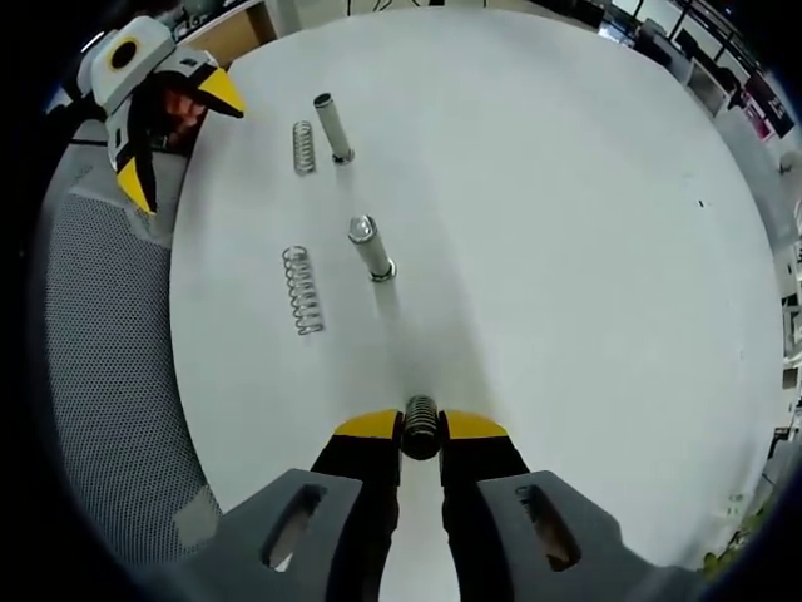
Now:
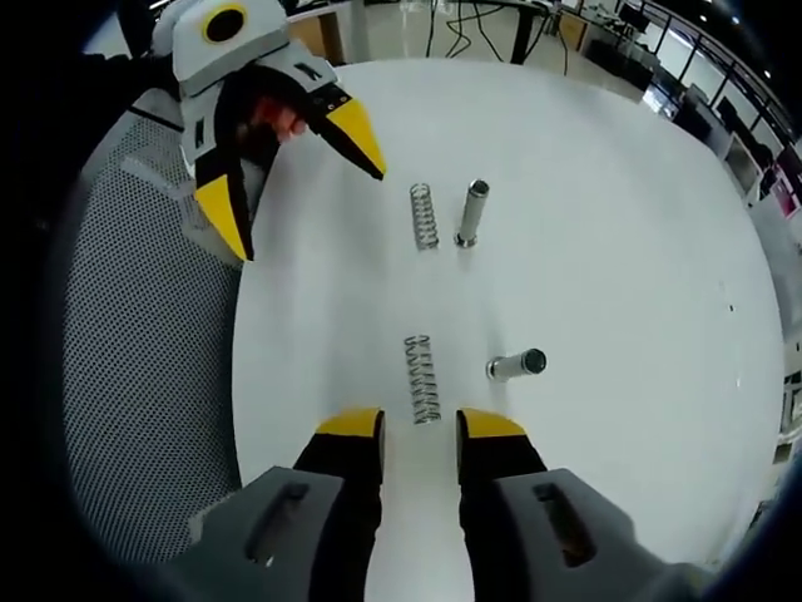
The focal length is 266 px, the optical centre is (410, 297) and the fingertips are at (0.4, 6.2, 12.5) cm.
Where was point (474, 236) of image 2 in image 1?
[348, 151]
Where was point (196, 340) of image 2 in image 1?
[144, 325]
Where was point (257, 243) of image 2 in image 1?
[182, 215]
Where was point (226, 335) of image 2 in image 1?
[165, 310]
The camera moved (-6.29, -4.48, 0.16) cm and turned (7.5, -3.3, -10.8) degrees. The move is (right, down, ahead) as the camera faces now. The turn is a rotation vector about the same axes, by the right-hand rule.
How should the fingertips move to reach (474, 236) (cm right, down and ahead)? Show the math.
In image 1: (348, 151)
Lens distortion: too large to triangulate
Estimated depth ≈ 17.5 cm
Right of the camera ≈ 4.4 cm
Down from the camera ≈ -4.2 cm
Offset = (right, down, depth) − fingertips = (4.4, -4.2, 17.5) − (0.4, 6.2, 12.5) = (4.0, -10.4, 5.0) cm
If I closed now, would that point be between the fingertips? no
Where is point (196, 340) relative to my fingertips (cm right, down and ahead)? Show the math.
In image 1: (144, 325)
Lens distortion: too large to triangulate
Estimated depth ≈ 15.7 cm
Right of the camera ≈ -16.9 cm
Down from the camera ≈ 3.4 cm
Offset = (right, down, depth) − fingertips = (-16.9, 3.4, 15.7) − (0.4, 6.2, 12.5) = (-17.3, -2.8, 3.2) cm
If I closed now, would that point be between the fingertips? no
